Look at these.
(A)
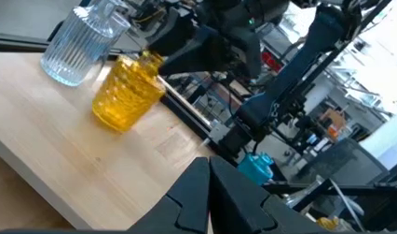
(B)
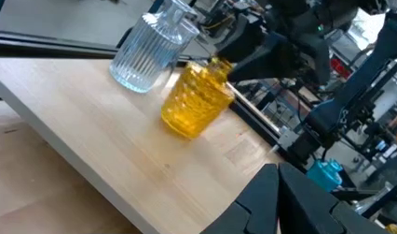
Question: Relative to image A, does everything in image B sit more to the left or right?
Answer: right

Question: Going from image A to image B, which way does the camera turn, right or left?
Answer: left

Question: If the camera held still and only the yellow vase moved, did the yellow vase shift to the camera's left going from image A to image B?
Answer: no

